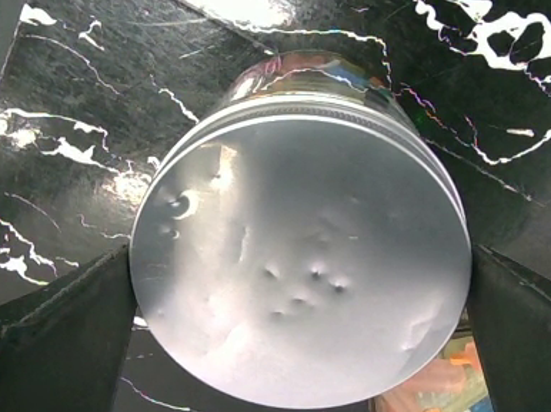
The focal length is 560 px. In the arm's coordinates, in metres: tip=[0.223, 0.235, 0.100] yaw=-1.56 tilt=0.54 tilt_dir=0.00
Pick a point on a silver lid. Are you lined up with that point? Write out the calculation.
Silver lid: at (301, 251)
Spot straight below the gripper: (300, 258)
Offset right in the image ≈ 0.001 m
Offset up in the image ≈ 0.007 m
Image right, in the arm's axes = (cos(yaw), sin(yaw)) = (cos(-1.56), sin(-1.56)) = (0.011, -1.000)
Image up, in the arm's axes = (-sin(yaw), cos(yaw)) = (1.000, 0.011)
Move = offset right × image right + offset up × image up = 0.001 × (0.011, -1.000) + 0.007 × (1.000, 0.011) = (0.007, -0.001) m
Target = tip + move = (0.223, 0.235) + (0.007, -0.001) = (0.230, 0.234) m
Distance to move = √(0.007² + (-0.001)²) = 0.007 m
Lined up (within 0.02 m)? 0.007 < 0.02, so yes
